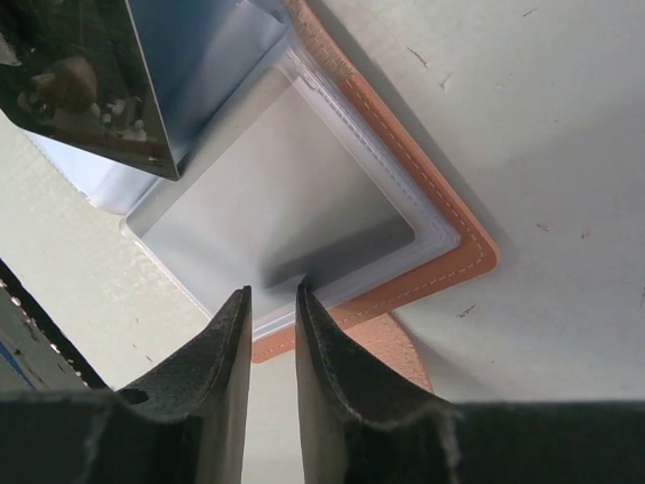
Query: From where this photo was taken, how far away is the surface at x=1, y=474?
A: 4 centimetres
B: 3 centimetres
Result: B
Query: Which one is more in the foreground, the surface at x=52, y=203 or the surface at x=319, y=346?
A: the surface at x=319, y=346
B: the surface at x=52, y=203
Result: A
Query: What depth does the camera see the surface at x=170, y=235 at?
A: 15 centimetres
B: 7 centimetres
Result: A
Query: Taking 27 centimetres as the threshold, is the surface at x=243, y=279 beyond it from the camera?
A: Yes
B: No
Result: B
